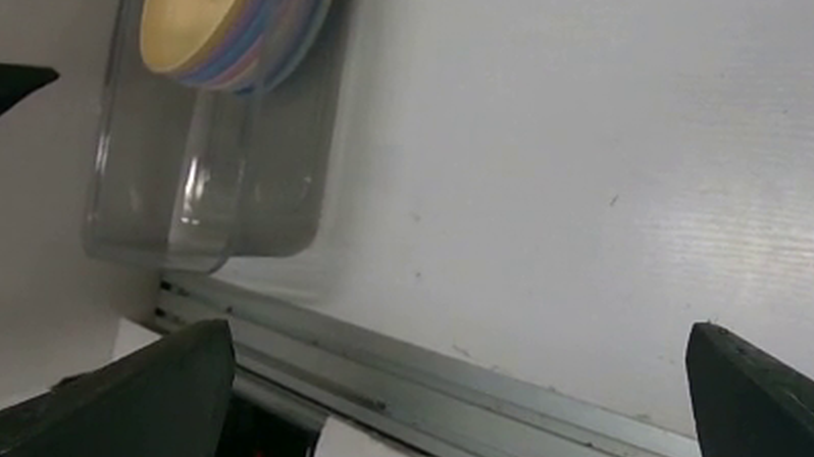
What's the approach distance from the fingertips to the metal rail located at 490,415 (millimeters)?
Answer: ~143 millimeters
